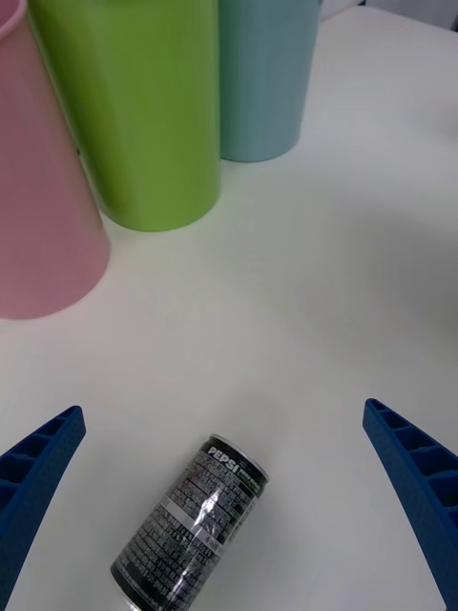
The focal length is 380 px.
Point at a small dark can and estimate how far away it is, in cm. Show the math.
Position in the image: (189, 524)
Endpoints: (155, 507), (222, 556)
Size in pixels = sqrt((222 - 155)^2 + (556 - 507)^2) = 83 px
Real size: about 5.1 cm
Depth = focal length * real size / size in pixels = 380 * 5.1 / 83 = 23.3 cm
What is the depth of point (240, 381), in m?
0.324
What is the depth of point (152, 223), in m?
0.418
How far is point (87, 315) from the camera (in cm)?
36.8
